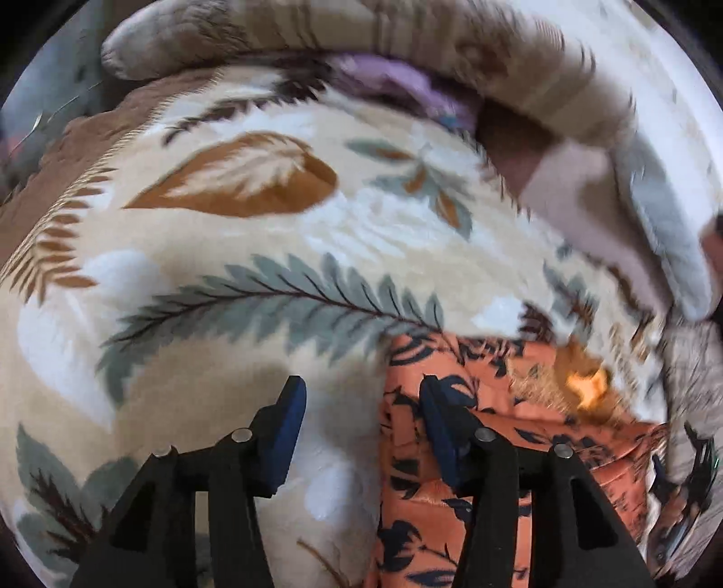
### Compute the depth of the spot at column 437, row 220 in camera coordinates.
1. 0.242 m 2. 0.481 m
1

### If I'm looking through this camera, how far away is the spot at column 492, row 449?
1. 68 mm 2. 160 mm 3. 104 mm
1

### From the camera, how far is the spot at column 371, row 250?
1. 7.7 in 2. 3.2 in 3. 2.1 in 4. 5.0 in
1

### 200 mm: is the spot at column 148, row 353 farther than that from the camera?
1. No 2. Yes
1

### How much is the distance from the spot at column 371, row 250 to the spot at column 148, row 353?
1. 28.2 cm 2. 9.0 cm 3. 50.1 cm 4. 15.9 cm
4

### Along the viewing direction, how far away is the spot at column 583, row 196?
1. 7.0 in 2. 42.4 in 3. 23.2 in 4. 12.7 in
4

